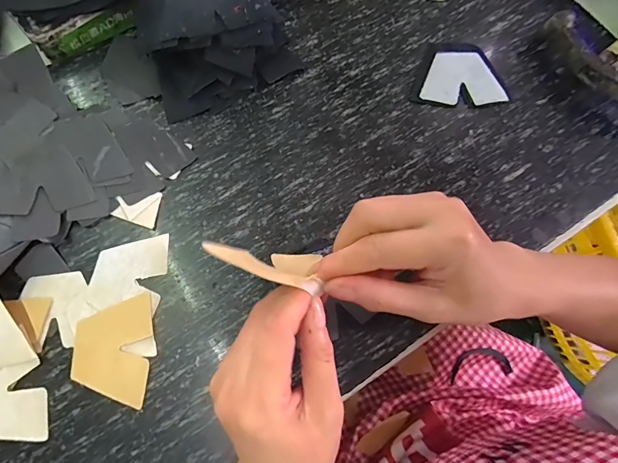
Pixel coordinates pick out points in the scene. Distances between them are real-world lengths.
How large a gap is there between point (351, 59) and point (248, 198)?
178mm

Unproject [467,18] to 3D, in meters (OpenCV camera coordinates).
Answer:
(0.164, -0.224, 0.394)

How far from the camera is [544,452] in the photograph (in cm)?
26.6

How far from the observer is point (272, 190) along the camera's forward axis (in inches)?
12.97

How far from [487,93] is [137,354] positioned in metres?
0.39

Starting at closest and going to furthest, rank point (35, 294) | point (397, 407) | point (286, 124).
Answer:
point (35, 294)
point (286, 124)
point (397, 407)

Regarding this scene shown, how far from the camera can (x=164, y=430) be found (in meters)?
0.28

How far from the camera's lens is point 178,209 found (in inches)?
12.40

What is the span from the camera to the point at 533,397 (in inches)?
16.40

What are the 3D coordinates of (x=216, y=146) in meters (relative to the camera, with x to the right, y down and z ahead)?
(-0.087, -0.079, 0.332)

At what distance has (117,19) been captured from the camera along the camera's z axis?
353mm

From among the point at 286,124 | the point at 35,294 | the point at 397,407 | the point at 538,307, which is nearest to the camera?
the point at 538,307

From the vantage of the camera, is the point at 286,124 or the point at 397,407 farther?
the point at 397,407

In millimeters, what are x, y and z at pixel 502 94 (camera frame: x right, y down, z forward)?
(184, -135, 374)

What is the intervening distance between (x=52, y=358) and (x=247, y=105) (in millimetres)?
269

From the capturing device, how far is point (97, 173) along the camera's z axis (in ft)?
0.99

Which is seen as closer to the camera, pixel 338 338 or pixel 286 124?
pixel 338 338

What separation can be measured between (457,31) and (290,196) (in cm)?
25.0

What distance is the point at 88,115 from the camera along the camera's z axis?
12.26 inches

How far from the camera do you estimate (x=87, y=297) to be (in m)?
0.29

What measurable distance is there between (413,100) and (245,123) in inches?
6.45

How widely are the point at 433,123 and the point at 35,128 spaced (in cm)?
36.4
